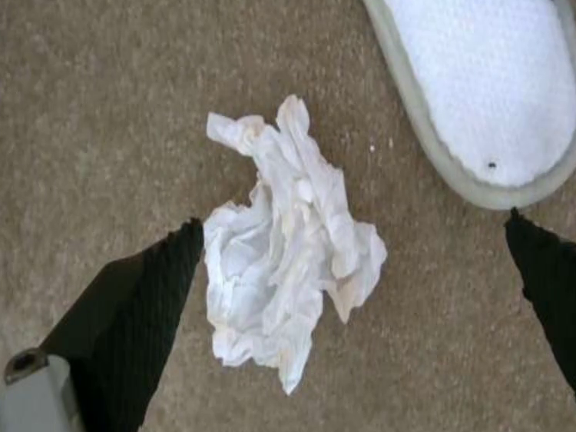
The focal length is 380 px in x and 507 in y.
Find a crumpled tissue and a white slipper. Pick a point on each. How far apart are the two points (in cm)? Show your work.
Crumpled tissue: at (288, 244), depth ≈ 17.6 cm
White slipper: at (488, 71), depth ≈ 17.6 cm
Gap across the image ≈ 11.2 cm
Depth gap = 17.6 - 17.6 = 0.0 cm
Distance = √(gap across the image² + depth gap²) = √(11.2² + 0.0²) = 11.2 cm
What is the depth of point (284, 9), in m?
0.190
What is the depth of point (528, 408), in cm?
20.7
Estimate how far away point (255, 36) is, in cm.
19.1
